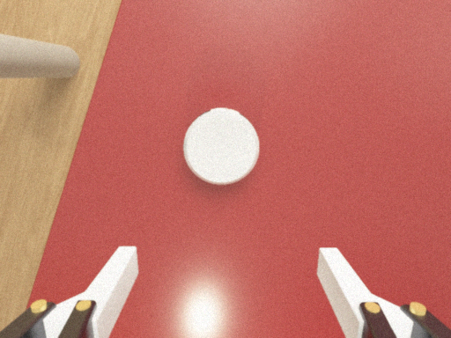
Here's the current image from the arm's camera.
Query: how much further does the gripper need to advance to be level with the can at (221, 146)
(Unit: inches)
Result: About 8.2 inches, forward only.
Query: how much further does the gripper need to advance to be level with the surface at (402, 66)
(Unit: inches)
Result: About 9.8 inches, forward only.
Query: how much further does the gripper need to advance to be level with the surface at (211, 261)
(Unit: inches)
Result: About 9.7 inches, forward only.
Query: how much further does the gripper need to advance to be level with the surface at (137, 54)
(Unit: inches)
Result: About 9.5 inches, forward only.
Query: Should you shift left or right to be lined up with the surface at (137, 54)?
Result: Going by the photo, left.
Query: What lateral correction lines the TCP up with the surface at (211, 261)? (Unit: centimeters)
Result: For the surface at (211, 261): 2.2 centimeters to the left.
